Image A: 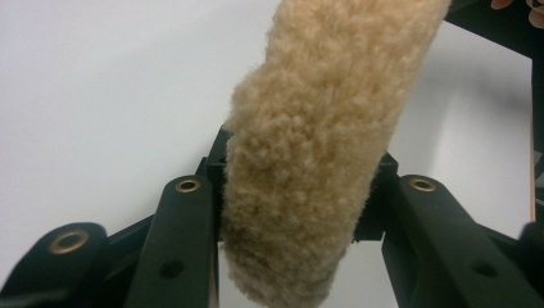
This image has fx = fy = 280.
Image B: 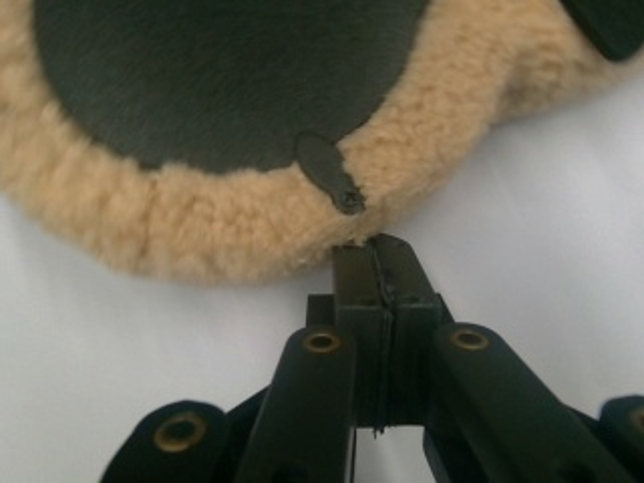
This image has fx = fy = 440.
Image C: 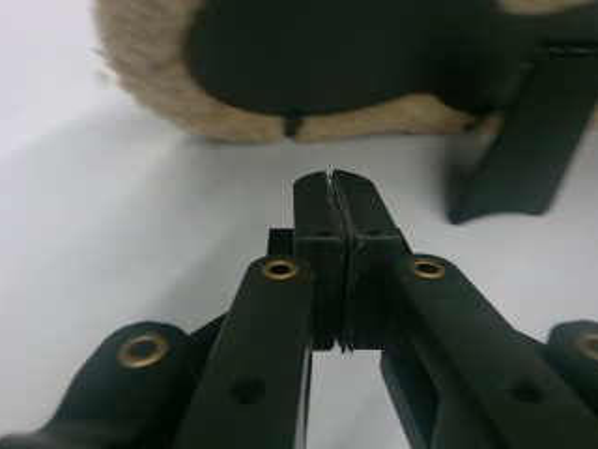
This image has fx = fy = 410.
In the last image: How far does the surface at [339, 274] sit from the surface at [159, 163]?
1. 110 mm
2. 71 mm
1
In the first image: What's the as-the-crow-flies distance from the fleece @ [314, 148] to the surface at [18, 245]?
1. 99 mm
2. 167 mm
2
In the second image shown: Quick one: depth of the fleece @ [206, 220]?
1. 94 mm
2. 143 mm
1
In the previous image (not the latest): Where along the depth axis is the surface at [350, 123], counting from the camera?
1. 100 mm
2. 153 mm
1
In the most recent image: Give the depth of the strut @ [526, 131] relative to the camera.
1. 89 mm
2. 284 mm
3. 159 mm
3
